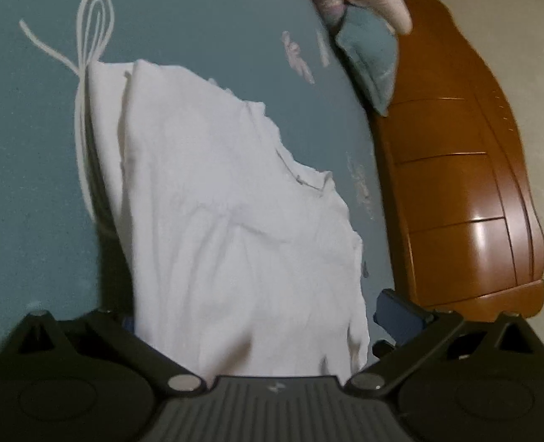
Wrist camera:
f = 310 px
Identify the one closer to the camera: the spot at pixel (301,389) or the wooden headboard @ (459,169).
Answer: the spot at pixel (301,389)
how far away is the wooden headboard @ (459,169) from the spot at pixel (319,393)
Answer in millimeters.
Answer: roughly 1165 millimeters
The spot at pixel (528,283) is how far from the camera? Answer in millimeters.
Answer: roughly 846 millimeters
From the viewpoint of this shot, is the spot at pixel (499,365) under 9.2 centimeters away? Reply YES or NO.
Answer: YES
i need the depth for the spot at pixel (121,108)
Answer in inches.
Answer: roughly 5.1 inches
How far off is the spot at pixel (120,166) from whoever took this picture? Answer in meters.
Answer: roughly 0.127 meters
